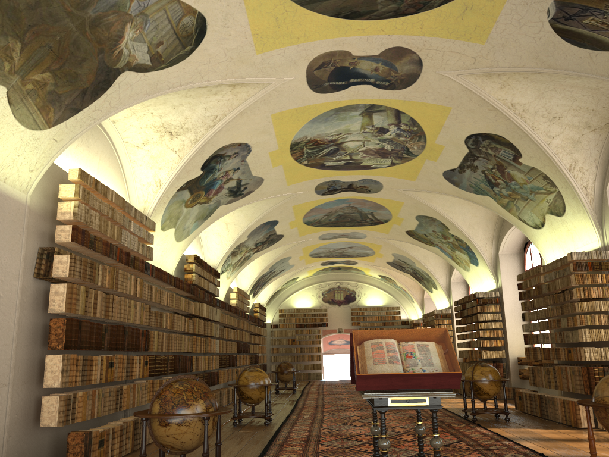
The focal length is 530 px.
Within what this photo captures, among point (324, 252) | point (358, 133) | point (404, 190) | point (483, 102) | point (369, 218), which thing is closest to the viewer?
point (483, 102)

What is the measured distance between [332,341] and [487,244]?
66.3 feet

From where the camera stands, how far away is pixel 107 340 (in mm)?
9645

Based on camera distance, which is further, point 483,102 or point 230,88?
point 483,102

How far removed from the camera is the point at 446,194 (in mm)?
17502

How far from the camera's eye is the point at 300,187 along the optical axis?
1808 centimetres

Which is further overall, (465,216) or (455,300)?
(455,300)

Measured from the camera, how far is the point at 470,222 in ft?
64.1

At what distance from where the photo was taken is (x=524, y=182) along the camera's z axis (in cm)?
1388

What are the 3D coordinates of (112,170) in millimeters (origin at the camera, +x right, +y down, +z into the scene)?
(-4273, -1527, 11748)

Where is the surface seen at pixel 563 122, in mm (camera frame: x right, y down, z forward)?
(5707, -2558, 11619)

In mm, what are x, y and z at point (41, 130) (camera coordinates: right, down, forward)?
(-3949, -1626, 7913)

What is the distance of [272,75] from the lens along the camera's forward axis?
10741mm

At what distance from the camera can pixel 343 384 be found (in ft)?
96.2

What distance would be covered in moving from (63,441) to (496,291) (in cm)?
1545

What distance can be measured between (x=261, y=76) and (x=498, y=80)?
487cm

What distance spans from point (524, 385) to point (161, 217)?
550 inches

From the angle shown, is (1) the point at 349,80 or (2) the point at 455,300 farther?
(2) the point at 455,300

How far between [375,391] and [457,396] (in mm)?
15257

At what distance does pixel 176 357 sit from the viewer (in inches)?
551

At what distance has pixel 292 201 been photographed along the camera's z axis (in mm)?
19399

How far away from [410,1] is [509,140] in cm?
509

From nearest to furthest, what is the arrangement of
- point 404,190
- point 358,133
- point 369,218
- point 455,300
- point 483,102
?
1. point 483,102
2. point 358,133
3. point 404,190
4. point 369,218
5. point 455,300
